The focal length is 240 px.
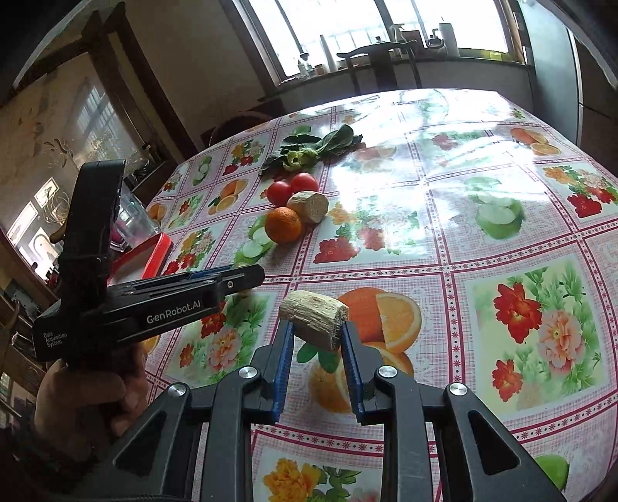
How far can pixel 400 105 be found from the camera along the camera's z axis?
0.34 metres

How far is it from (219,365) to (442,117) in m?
0.43

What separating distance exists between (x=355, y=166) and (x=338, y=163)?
31 millimetres

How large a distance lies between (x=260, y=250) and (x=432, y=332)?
0.19 metres

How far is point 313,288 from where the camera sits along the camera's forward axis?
0.625ft

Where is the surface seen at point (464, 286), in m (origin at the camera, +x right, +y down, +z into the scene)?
(0.103, 0.014, 0.141)

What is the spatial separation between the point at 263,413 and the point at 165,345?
0.21m

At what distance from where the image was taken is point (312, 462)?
10.3cm

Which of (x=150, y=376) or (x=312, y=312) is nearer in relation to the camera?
(x=312, y=312)

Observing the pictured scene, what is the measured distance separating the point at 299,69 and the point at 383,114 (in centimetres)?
138.9

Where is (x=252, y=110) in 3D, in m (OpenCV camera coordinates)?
(-0.465, -1.141, 1.428)

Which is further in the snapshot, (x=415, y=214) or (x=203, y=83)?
(x=203, y=83)

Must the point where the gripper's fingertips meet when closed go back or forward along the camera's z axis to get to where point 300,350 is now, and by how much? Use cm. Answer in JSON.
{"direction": "forward", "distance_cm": 2.8}

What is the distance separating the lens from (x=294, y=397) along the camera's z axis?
5.35 inches

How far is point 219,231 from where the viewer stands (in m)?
0.31

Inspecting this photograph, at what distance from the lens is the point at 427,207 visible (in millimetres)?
203

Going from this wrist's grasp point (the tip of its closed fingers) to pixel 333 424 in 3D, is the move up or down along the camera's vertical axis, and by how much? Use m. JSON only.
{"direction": "down", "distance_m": 0.057}

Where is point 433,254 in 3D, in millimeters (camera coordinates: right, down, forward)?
(92, -9, 169)

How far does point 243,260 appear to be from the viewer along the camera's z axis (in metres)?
0.25

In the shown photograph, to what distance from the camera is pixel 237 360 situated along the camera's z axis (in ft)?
0.55

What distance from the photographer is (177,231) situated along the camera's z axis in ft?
1.28

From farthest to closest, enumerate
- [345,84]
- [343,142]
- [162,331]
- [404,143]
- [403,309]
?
[345,84] > [343,142] > [404,143] > [403,309] > [162,331]

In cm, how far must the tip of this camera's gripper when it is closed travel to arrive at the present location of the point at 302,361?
3.7

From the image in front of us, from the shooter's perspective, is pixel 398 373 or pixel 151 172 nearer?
pixel 398 373

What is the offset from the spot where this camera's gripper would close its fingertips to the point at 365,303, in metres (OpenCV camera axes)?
(0.034, -0.010, 0.036)

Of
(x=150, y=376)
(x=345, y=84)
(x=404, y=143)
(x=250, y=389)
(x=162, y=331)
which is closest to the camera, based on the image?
(x=250, y=389)

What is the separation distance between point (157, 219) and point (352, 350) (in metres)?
0.56
